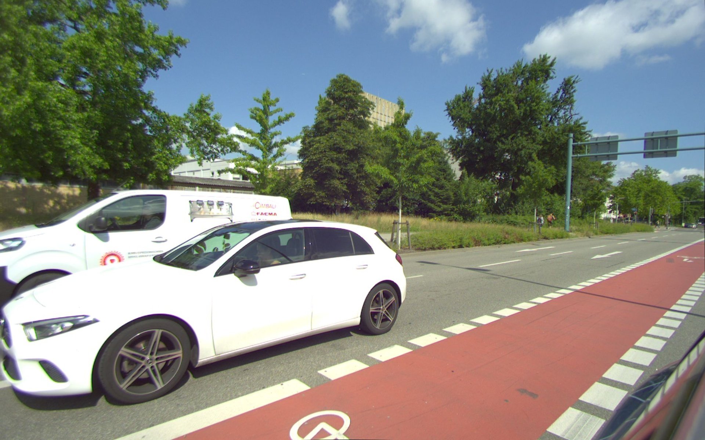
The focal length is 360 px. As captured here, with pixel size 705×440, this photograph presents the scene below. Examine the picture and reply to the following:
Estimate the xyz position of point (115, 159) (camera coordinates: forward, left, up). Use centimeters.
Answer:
(1601, 1020, 240)

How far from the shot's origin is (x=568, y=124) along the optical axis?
3731cm

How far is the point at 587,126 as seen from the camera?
3603 centimetres

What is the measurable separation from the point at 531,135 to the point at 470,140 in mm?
6005

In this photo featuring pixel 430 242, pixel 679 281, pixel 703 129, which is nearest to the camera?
pixel 679 281

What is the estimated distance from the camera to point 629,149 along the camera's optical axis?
26.2 m

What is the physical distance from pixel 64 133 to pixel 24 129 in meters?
2.96

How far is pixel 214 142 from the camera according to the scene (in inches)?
750

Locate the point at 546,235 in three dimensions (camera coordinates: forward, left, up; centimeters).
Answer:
(2421, -1317, -128)

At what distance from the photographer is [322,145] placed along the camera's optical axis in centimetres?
2560

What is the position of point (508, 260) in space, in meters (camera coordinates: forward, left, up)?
(13.03, -5.74, -1.53)

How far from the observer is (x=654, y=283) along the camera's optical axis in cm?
867

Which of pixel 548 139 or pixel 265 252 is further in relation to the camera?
pixel 548 139

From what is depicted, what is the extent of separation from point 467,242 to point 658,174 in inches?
3426

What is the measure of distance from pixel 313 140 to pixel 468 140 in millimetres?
21088

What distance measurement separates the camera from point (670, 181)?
75044mm

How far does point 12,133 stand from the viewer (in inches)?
384

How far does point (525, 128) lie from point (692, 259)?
25.9 meters

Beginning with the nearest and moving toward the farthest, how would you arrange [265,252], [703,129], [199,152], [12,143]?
[265,252] < [12,143] < [199,152] < [703,129]

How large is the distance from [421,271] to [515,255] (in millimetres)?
6688

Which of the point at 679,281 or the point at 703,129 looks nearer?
the point at 679,281

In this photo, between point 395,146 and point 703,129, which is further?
point 703,129

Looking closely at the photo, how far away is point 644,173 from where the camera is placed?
257ft
